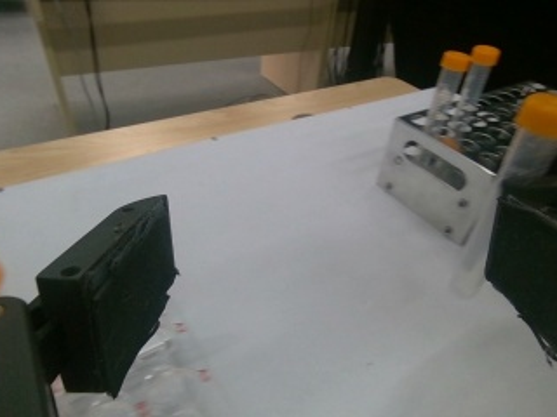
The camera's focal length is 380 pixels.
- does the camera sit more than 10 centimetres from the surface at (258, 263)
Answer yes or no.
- yes
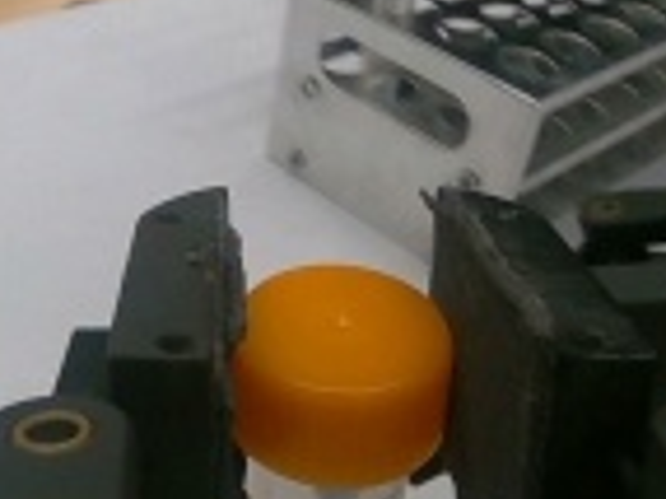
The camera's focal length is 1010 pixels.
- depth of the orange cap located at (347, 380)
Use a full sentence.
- The scene depth at the orange cap located at (347, 380) is 8.9 centimetres.
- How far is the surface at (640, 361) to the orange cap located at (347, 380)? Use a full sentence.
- The estimated distance from the orange cap located at (347, 380) to the surface at (640, 361) is 2.5 centimetres.
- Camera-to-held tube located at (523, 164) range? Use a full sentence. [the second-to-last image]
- Seen from the camera, the held tube located at (523, 164) lies at a depth of 15.8 centimetres.
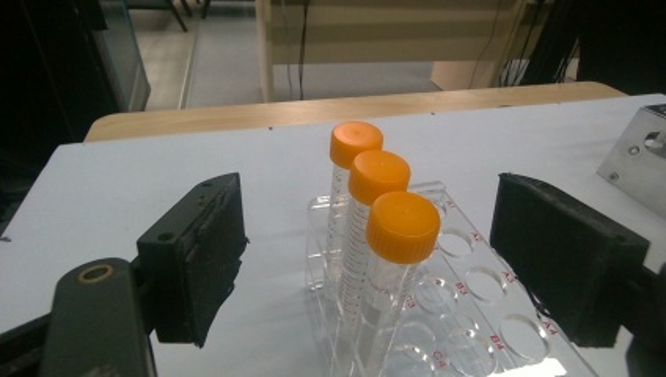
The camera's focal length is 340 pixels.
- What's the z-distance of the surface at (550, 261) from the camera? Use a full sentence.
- The surface at (550, 261) has a depth from the camera of 8.4 centimetres.
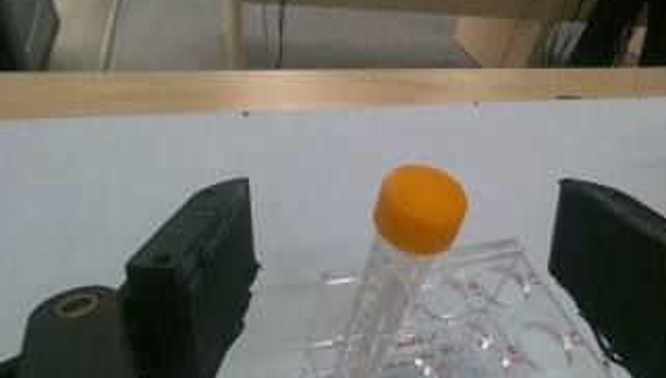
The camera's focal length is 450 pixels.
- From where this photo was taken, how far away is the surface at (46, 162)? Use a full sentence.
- Looking through the camera, the surface at (46, 162) is about 27.0 centimetres away.
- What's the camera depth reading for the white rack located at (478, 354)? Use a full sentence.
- The z-distance from the camera to the white rack located at (478, 354) is 13.2 centimetres.
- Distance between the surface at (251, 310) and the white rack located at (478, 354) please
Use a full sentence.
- Taking depth into account, the surface at (251, 310) and the white rack located at (478, 354) are 11.5 centimetres apart.
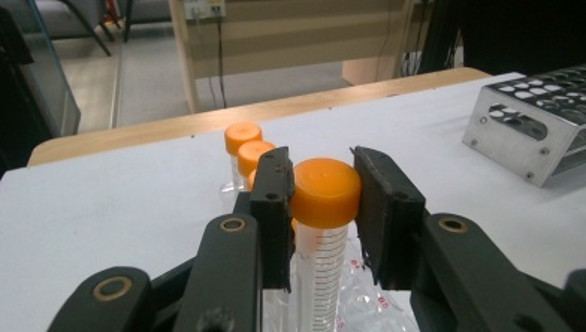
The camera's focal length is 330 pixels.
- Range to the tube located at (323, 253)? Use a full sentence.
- Looking through the camera, the tube located at (323, 253) is about 9.4 centimetres away.
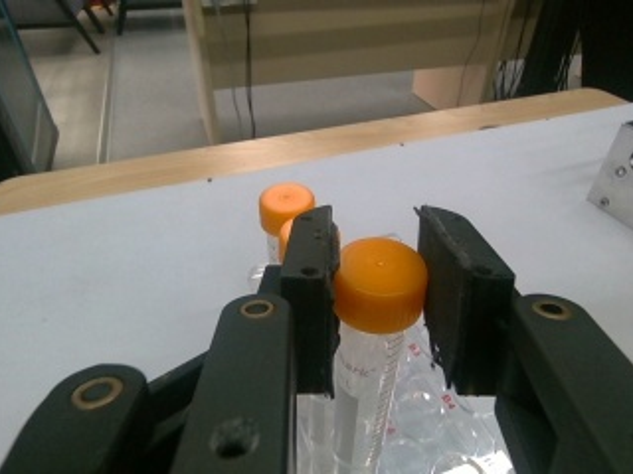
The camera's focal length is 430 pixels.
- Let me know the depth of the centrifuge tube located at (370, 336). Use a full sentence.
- The z-distance from the camera to the centrifuge tube located at (370, 336) is 9.2 centimetres.
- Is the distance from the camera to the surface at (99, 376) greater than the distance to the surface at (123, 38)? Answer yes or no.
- no
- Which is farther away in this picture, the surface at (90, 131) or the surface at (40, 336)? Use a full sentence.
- In terms of distance to the camera, between the surface at (90, 131) and the surface at (40, 336) the larger belongs to the surface at (90, 131).
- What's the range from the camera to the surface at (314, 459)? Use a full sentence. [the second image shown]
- Relative to the camera, the surface at (314, 459) sits at a depth of 9.1 centimetres.
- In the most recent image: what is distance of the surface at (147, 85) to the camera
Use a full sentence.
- Relative to the camera, the surface at (147, 85) sits at a depth of 244.8 centimetres.
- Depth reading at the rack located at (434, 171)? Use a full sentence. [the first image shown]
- In camera coordinates, the rack located at (434, 171) has a depth of 31.6 centimetres.
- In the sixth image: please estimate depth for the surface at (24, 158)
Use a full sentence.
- Along the camera's viewing axis, the surface at (24, 158) is 131.5 centimetres out.
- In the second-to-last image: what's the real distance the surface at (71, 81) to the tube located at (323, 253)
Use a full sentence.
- In the real scene, the surface at (71, 81) and the tube located at (323, 253) are separated by 289.7 centimetres, point to point.
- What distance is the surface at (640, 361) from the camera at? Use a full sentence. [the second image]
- The image puts the surface at (640, 361) at a depth of 7.8 centimetres.
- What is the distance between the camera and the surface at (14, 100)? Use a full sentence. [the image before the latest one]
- The surface at (14, 100) is at a depth of 108.3 centimetres.
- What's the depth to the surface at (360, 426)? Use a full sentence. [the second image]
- The distance between the lens and the surface at (360, 426) is 8.9 centimetres.
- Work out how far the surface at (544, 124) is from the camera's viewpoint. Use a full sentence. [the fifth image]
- The surface at (544, 124) has a depth from the camera of 32.0 centimetres.
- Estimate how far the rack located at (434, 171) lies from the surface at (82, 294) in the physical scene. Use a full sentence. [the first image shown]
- The straight-line distance between the surface at (82, 294) and the rack located at (434, 171) is 30.5 centimetres.
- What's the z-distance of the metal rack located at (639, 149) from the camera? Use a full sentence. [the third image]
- The camera sees the metal rack located at (639, 149) at a depth of 30.1 centimetres.
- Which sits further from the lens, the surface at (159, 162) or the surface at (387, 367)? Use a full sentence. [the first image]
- Depth comparison of the surface at (387, 367) and the surface at (159, 162): the farther is the surface at (159, 162).
